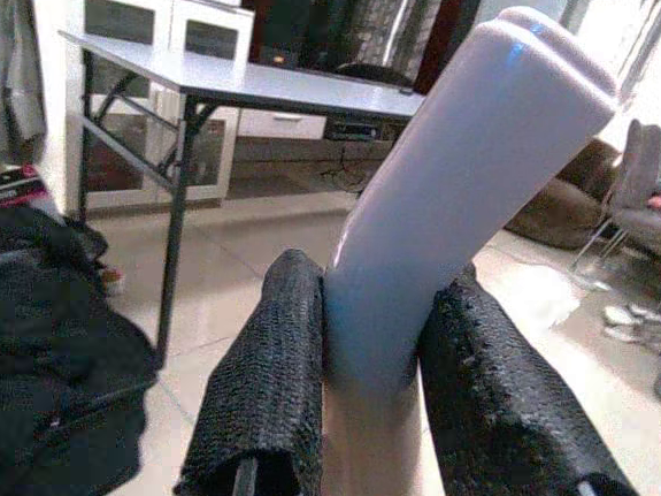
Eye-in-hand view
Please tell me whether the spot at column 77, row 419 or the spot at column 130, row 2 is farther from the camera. the spot at column 130, row 2
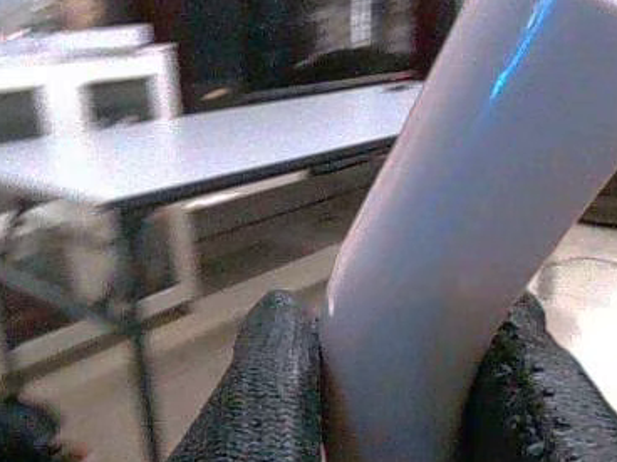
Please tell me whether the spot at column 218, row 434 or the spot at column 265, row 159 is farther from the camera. the spot at column 265, row 159
